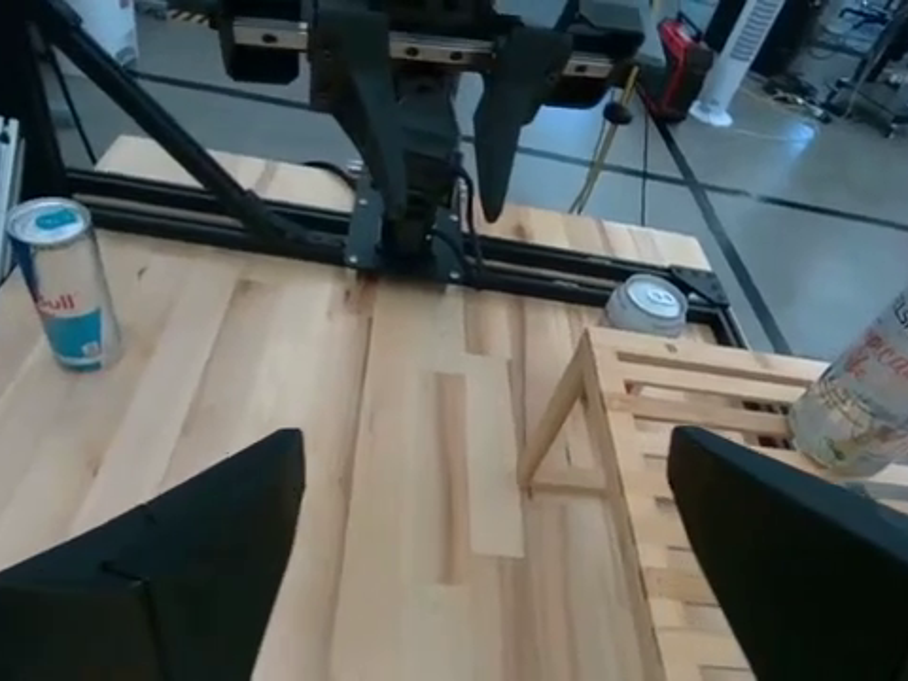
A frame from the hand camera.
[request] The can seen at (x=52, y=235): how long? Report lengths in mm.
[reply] about 135 millimeters
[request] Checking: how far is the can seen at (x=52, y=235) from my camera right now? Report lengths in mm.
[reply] about 414 millimeters
